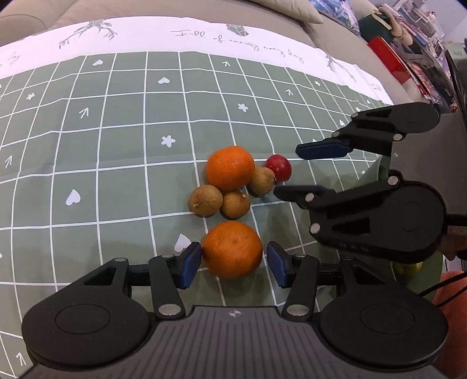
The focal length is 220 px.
In camera coordinates, the red fruit has a depth of 21.3 cm.
Relative to the camera, the green checked cloth sits at a depth of 16.4 cm.
The real-world length of the red fruit comes to approximately 3.0 cm.
